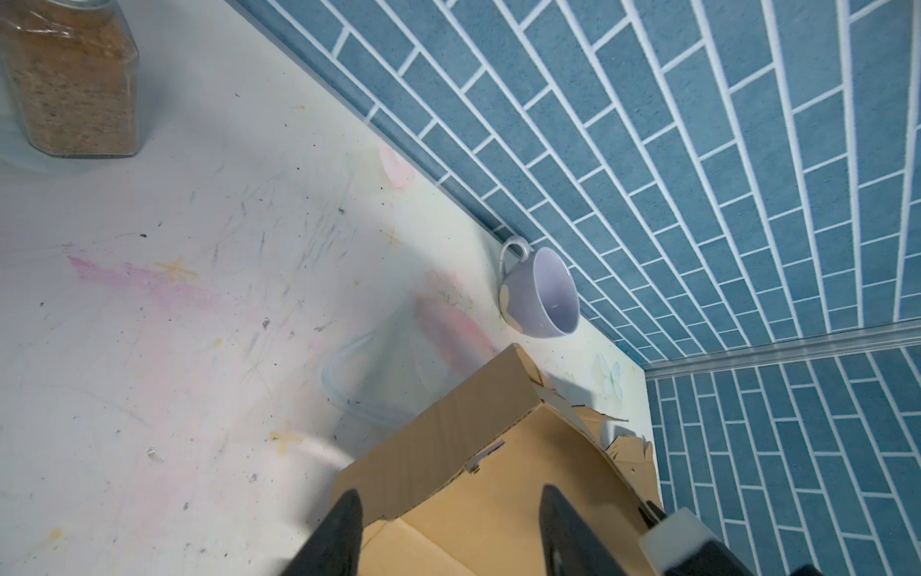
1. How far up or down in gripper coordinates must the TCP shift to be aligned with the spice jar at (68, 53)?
up by 0.123 meters
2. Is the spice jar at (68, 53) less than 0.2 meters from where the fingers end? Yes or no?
no
